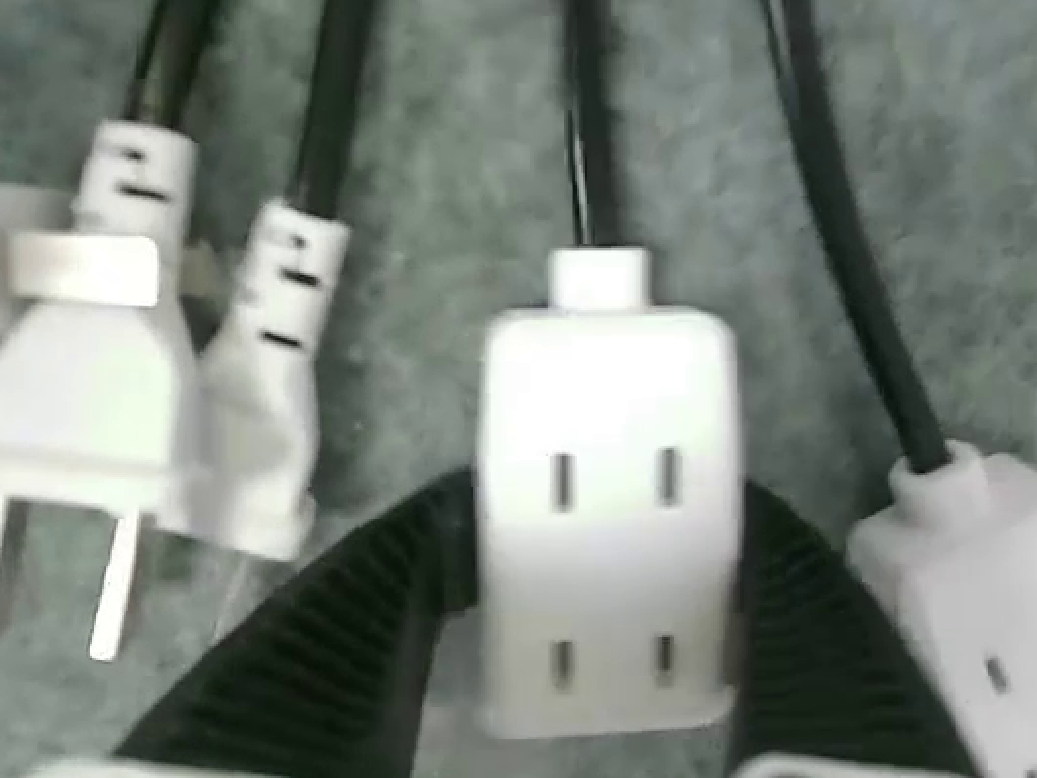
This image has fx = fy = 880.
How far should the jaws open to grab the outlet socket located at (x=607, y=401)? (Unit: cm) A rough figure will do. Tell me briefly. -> 3 cm
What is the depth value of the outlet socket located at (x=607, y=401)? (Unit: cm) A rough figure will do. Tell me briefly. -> 10 cm, roughly.
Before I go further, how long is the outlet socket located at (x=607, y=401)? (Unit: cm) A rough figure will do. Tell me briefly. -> It measures roughly 6 cm.
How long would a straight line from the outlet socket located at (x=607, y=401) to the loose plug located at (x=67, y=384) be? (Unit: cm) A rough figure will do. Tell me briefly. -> roughly 5 cm
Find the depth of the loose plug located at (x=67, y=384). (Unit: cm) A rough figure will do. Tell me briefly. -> The depth is 8 cm.
